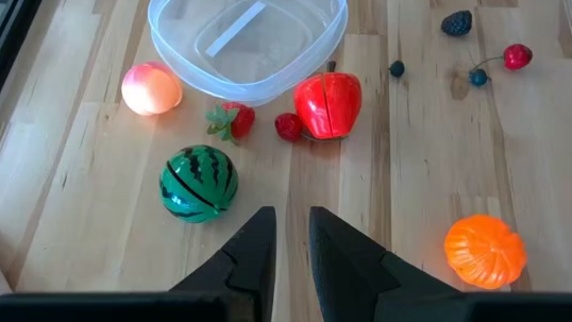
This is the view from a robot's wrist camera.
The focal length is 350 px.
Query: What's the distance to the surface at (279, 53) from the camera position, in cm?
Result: 35.6cm.
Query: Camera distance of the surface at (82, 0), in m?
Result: 0.397m.
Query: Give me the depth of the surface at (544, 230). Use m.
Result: 0.283m.
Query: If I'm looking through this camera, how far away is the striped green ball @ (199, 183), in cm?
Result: 24.7cm.
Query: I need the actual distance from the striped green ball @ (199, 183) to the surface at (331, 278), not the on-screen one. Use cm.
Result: 18.0cm.
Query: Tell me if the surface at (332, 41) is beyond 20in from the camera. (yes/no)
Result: No.
